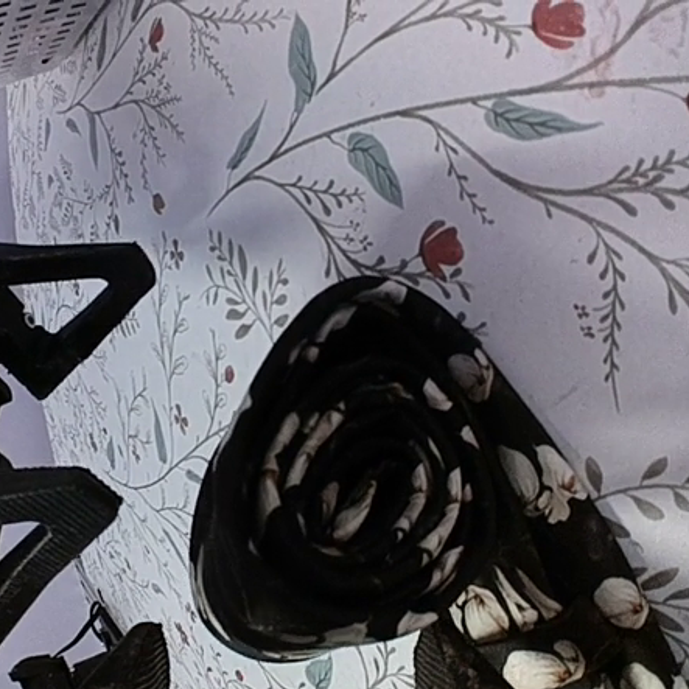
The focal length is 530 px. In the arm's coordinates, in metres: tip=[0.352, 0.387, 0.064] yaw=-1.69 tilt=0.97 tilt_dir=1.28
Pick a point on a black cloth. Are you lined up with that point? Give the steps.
Black cloth: at (386, 496)
Spot straight below the gripper: (455, 546)
Error right in the picture ≈ 0.000 m
Error up in the picture ≈ 0.025 m
Picture right, in the arm's axes = (cos(yaw), sin(yaw)) = (cos(-1.69), sin(-1.69)) = (-0.119, -0.993)
Picture up, in the arm's axes = (-sin(yaw), cos(yaw)) = (0.993, -0.119)
Move = error right · picture right + error up · picture up = 0.000 · (-0.119, -0.993) + 0.025 · (0.993, -0.119) = (0.025, -0.003) m
Goal = tip + move = (0.352, 0.387) + (0.025, -0.003) = (0.377, 0.384) m
Length of the move = √(0.025² + (-0.003)²) = 0.025 m
Lined up (within 0.02 m)? 0.025 ≥ 0.02, so no
